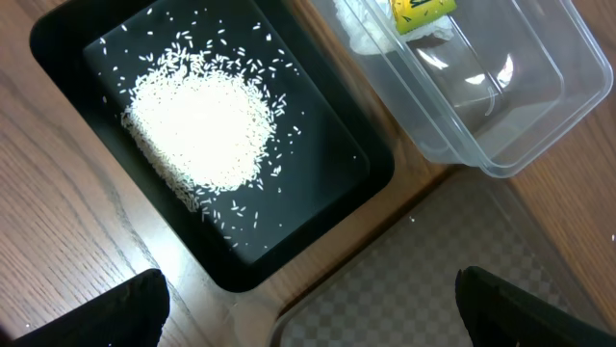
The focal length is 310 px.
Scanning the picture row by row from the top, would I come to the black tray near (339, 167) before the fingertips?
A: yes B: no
A
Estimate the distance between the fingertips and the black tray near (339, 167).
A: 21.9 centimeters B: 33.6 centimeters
A
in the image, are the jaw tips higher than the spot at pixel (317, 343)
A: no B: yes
B
